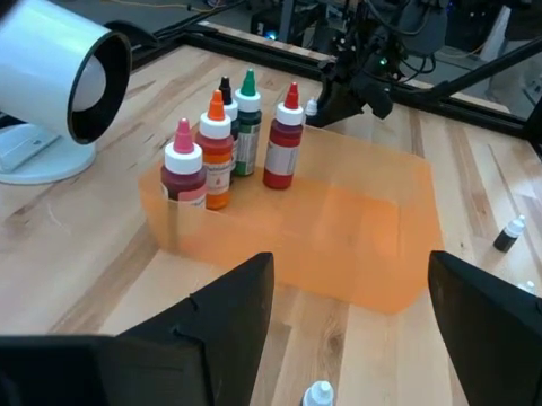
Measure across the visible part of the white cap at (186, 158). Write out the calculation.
Physical size ~ 2.6 cm
Edges: (165, 157), (201, 159)
Size in the image = sqrt((201 - 165)**2 + (159 - 157)**2) = 36 px
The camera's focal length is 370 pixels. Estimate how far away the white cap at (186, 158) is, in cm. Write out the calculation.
Depth = focal length * physical size / size in the image = 370 * 2.6 / 36 = 26.7 cm
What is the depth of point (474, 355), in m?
0.079
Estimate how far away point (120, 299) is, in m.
0.275
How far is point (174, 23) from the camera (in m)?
0.781
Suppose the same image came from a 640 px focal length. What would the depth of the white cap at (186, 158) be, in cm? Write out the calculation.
Depth = focal length * physical size / size in the image = 640 * 2.6 / 36 = 46.2 cm
